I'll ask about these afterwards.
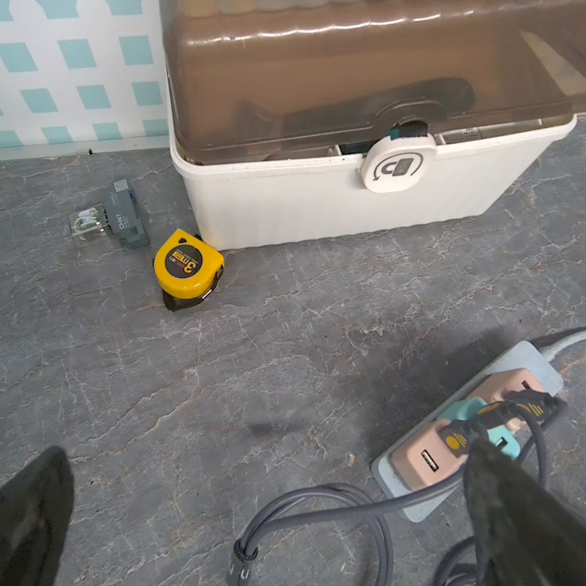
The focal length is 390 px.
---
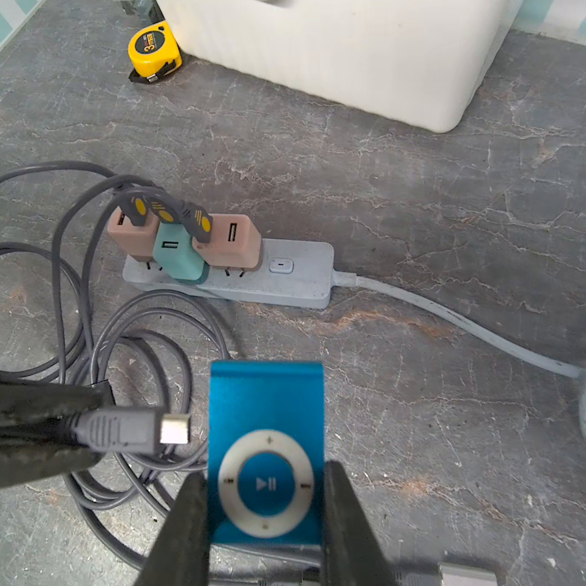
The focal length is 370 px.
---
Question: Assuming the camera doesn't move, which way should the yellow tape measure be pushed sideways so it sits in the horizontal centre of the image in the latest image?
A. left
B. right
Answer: B

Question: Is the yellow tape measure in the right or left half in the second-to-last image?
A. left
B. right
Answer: A

